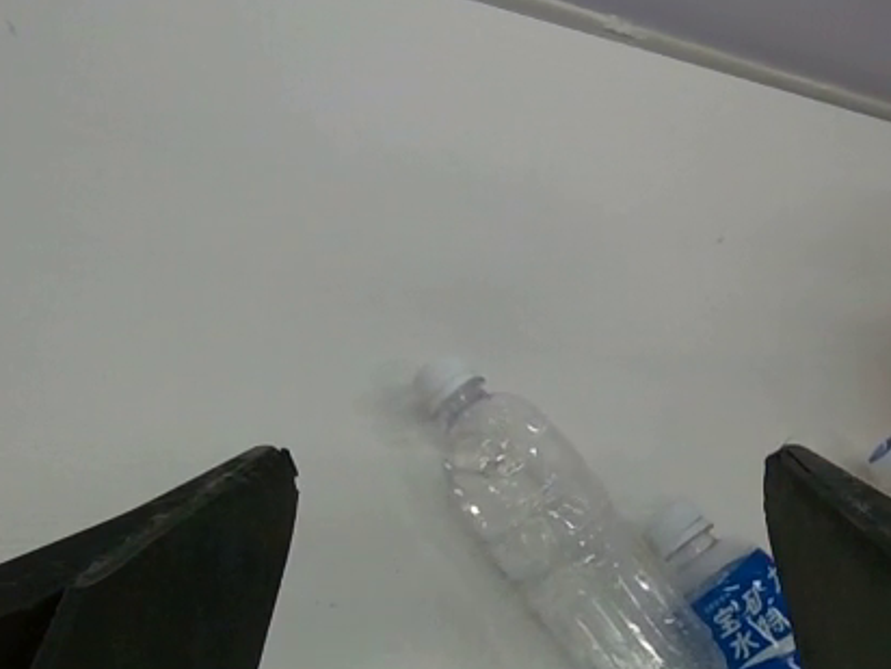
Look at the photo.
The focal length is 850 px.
In the camera's image, would moving the blue-capped bottle at column 727, row 581 straight to the right head it toward the white cap at column 440, row 377? Answer: no
Assuming grippers parked at each side edge of the image and the closer one picks things up, will the right gripper pick up the blue-capped bottle at column 727, row 581? Answer: yes
Would shifting the gripper to the right, as the camera sees it, shrink its sideways misalignment with the white cap at column 440, row 377? Answer: no
If the photo were rotated 90 degrees clockwise, which would be further left: the white cap at column 440, row 377 or the blue-capped bottle at column 727, row 581? Answer: the blue-capped bottle
